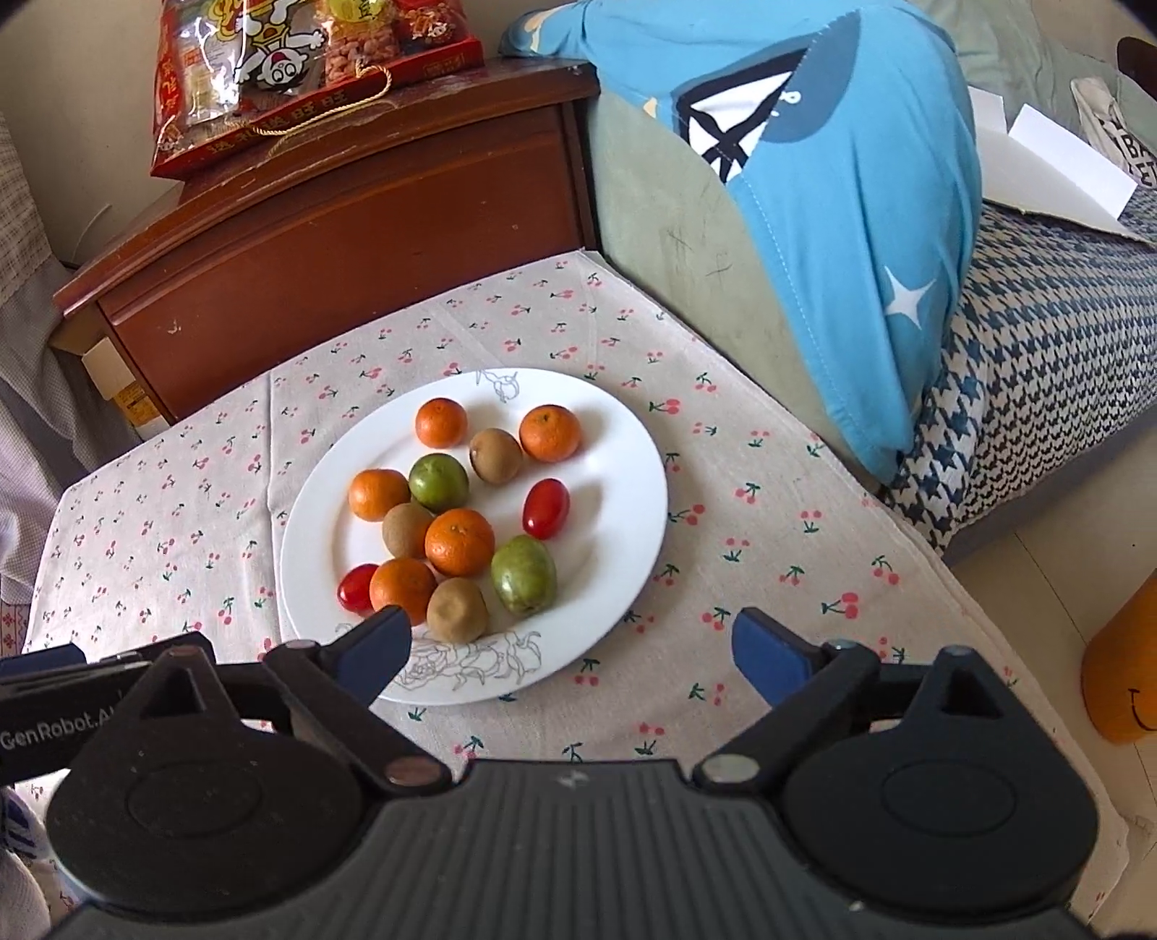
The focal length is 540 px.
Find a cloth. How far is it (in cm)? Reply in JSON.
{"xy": [166, 543], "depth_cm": 29.9}
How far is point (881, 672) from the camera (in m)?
0.078
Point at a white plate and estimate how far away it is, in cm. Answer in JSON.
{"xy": [604, 553], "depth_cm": 23.8}
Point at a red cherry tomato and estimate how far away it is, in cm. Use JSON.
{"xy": [355, 586], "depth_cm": 23.3}
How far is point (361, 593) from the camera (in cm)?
23.2
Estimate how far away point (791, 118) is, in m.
0.165
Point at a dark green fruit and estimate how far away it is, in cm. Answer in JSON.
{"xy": [524, 575], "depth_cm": 21.6}
